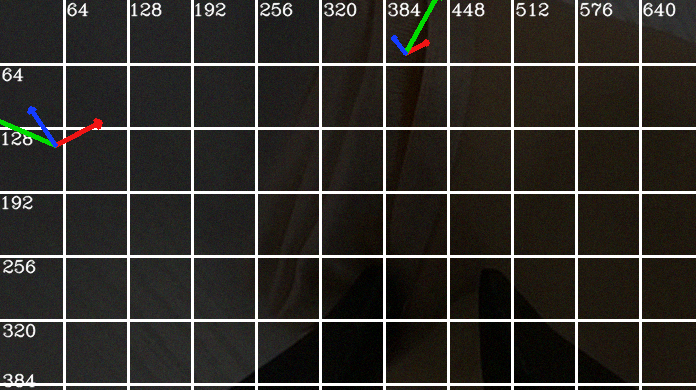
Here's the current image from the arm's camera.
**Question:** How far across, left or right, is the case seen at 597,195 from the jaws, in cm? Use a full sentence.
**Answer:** Seen from the wrist camera, the case seen at 597,195 is offset from the fingertips by 3.5 centimeters to the right.

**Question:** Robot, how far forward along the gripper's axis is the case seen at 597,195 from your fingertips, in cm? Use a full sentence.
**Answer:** The along-axis distance from the fingertips to the case seen at 597,195 works out to 1.9 centimeters.

